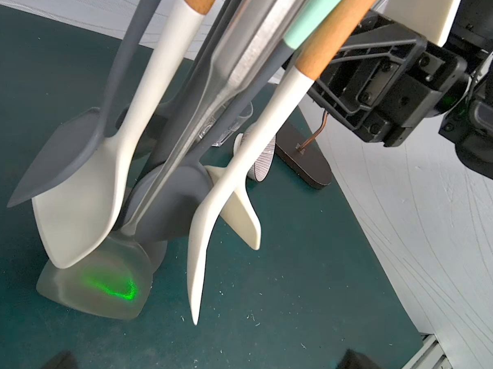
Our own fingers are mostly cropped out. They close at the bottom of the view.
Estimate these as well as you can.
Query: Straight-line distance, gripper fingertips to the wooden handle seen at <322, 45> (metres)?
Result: 0.126 m
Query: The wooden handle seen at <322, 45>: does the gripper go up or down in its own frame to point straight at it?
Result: up
